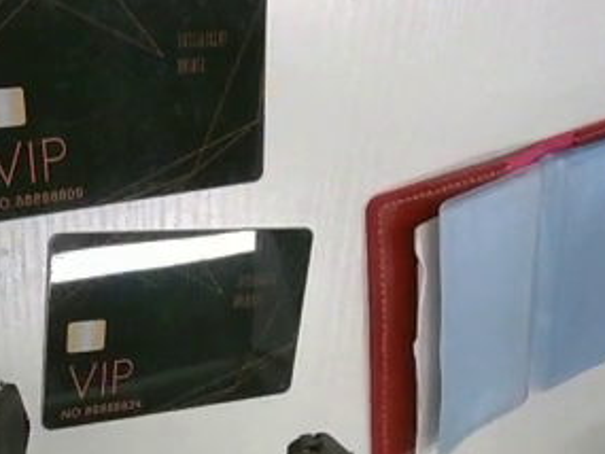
Q1. I'd like the distance from the camera to the black card seen at (105, 98). (Unit: centimetres)
A1. Approx. 20 centimetres.

Q2. What depth would a depth sensor at the camera report for the spot at (100, 15) (centimetres)?
A2. Approx. 20 centimetres.

Q3. I want to know how far the spot at (64, 389) is from the camera. (Unit: centimetres)
A3. Approx. 21 centimetres.

Q4. Give the depth of the spot at (164, 304) relative to the camera. (Unit: centimetres)
A4. Approx. 23 centimetres.

Q5. Could you tell me how far apart the spot at (366, 204) and the black card seen at (105, 98) really are (centimetres)?
A5. Approx. 10 centimetres.

Q6. please estimate depth for the spot at (75, 175)
(Unit: centimetres)
A6. Approx. 20 centimetres.

Q7. Is the spot at (366, 204) farther from the camera than the spot at (272, 32)? Answer yes or no.
A7. Yes.

